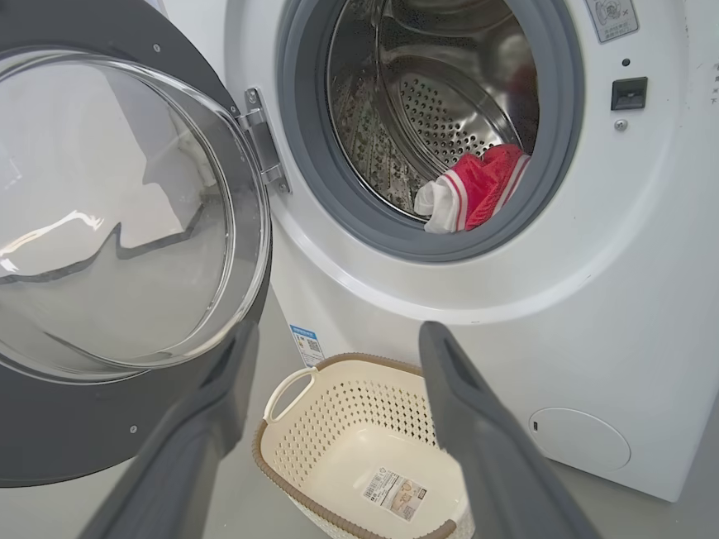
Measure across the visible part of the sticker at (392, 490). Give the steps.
Actual span ≈ 7.0 cm
Edges: (372, 480), (419, 505)
Span in pixels = √((419 − 372)² + (505 − 480)²) = 53 px
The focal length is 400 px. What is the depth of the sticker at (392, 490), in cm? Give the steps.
Depth = focal length × actual span ÷ span in pixels = 400 × 7.0 ÷ 53 = 52.8 cm
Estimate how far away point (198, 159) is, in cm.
43.5
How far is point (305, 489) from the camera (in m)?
0.567
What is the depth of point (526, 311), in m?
0.405
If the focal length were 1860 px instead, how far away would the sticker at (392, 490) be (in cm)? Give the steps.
Depth = focal length × actual span ÷ span in pixels = 1860 × 7.0 ÷ 53 = 245.7 cm
